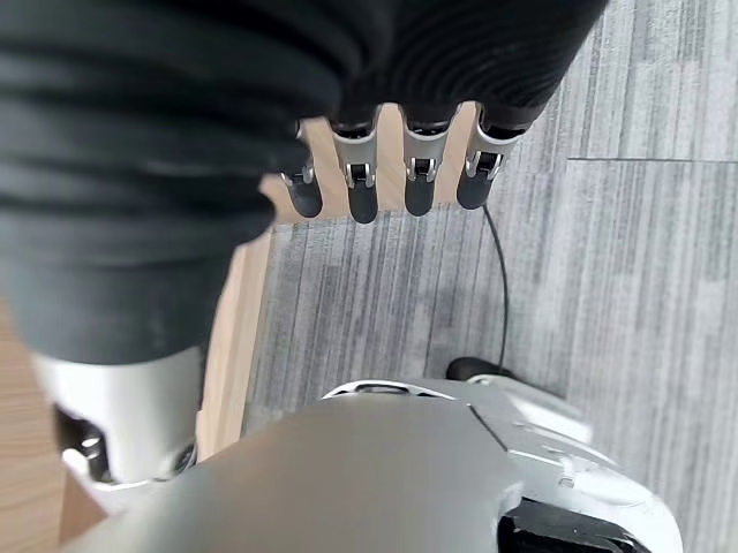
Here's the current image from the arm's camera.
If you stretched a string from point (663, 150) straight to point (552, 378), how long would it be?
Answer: 365 mm
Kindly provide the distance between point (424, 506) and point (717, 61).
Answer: 766 mm
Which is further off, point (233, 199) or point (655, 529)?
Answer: point (655, 529)
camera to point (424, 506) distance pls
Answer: 87 mm
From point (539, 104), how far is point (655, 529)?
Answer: 143 mm
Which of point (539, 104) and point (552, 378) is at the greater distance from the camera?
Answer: point (552, 378)
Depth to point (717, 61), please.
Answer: 508 mm
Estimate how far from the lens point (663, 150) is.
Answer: 522 mm
